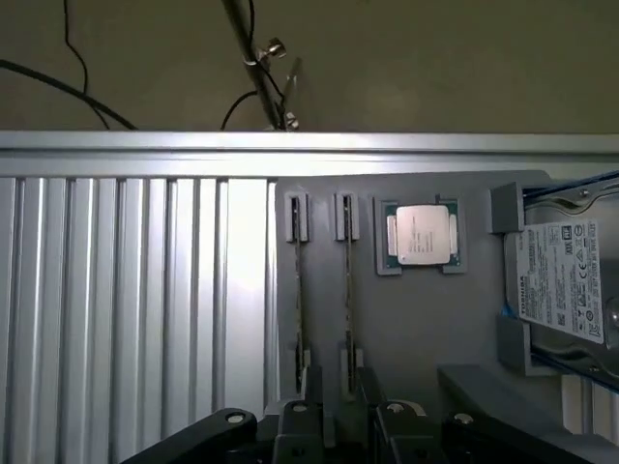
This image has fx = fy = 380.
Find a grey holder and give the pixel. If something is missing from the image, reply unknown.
(426,330)

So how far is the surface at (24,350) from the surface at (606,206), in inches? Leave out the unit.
15.6

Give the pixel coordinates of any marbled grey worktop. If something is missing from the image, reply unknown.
unknown

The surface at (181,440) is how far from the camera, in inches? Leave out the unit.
3.3

